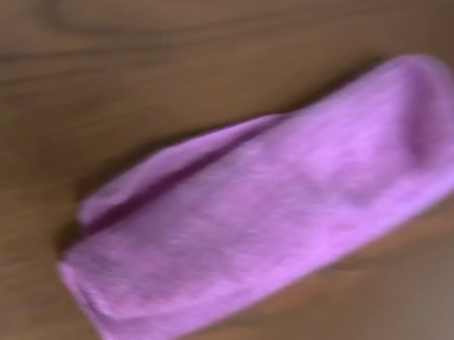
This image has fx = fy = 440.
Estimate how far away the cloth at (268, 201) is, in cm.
28.2
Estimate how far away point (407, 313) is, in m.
0.302
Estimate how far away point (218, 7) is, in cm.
33.2
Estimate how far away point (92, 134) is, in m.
0.283
